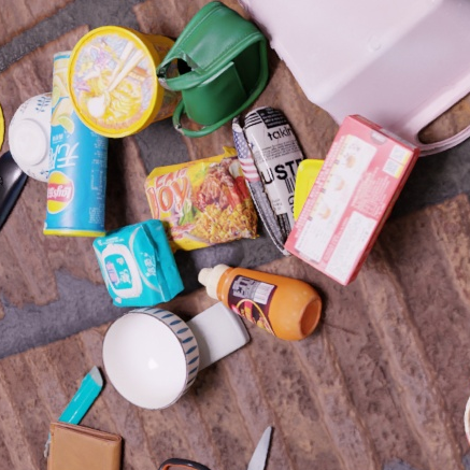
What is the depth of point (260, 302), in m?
1.070
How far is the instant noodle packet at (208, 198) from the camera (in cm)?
112.7
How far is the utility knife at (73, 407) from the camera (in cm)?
129.3
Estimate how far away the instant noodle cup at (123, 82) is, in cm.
109.4
